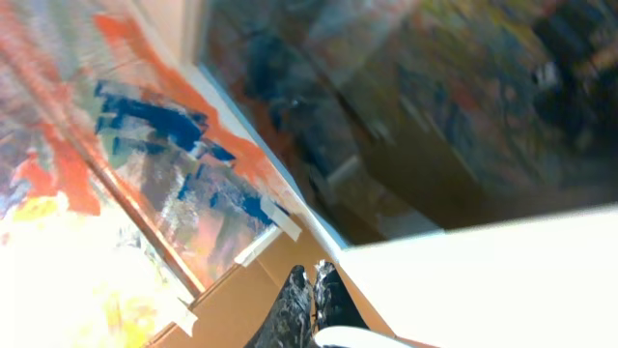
Between the spot at pixel (195, 261) and the spot at pixel (311, 225), the nearer to the camera turns out to be the spot at pixel (195, 261).
Between the spot at pixel (335, 136) and the spot at pixel (350, 255), the nearer to the camera turns out to be the spot at pixel (350, 255).
The depth of the spot at pixel (196, 66) is 120.7 cm.
Relative to the camera, the spot at pixel (219, 68) sits at a depth of 122.3 cm.
